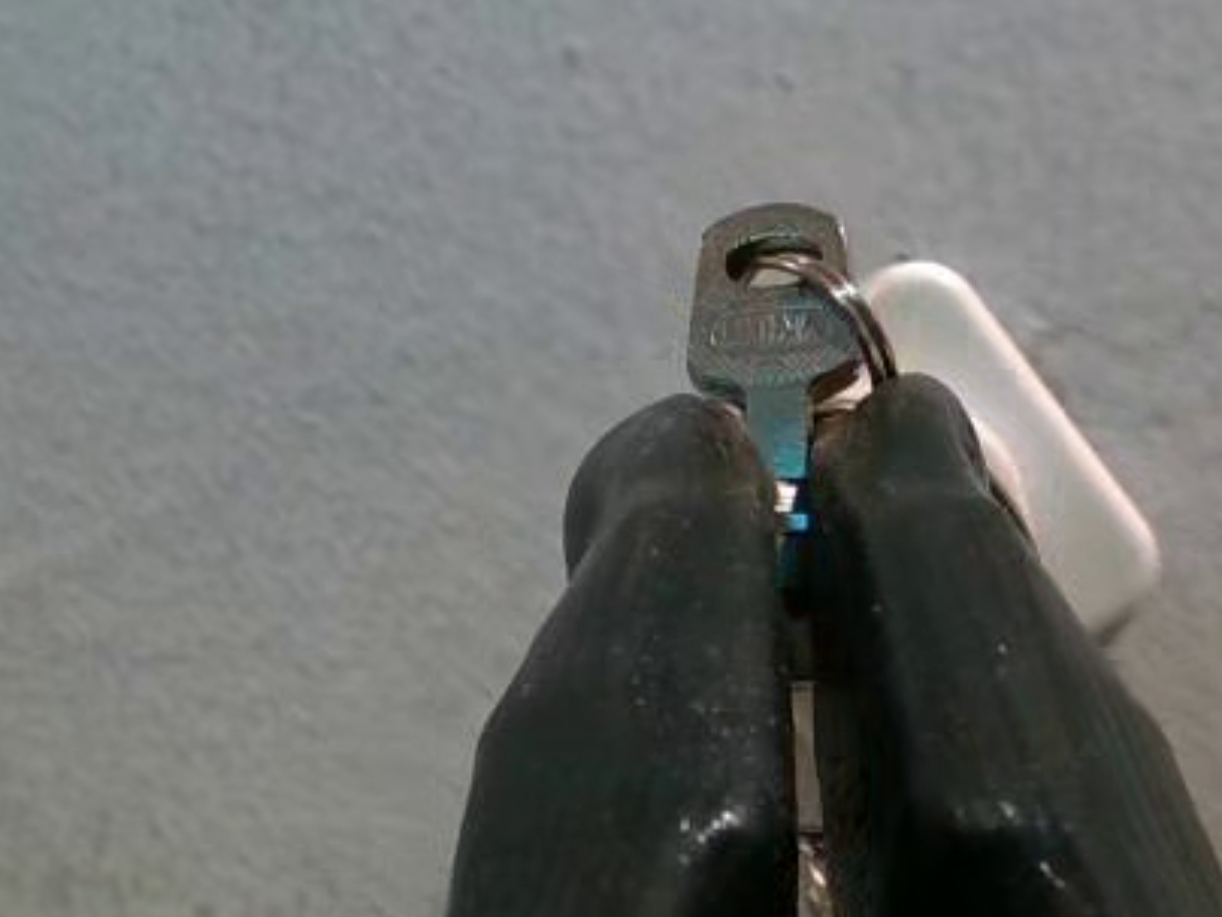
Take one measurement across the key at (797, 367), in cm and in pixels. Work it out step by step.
Physical size ≈ 1.6 cm
Endpoints: (688, 367), (857, 367)
Size in the image = 857 - 688 = 169 px
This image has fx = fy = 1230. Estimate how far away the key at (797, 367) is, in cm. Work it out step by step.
Depth = focal length * physical size / size in the image = 1230 * 1.6 / 169 = 11.6 cm
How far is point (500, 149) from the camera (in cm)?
13.3
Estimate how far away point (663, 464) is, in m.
0.09
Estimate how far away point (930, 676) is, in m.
0.07
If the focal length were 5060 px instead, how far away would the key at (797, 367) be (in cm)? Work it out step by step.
Depth = focal length * physical size / size in the image = 5060 * 1.6 / 169 = 47.9 cm
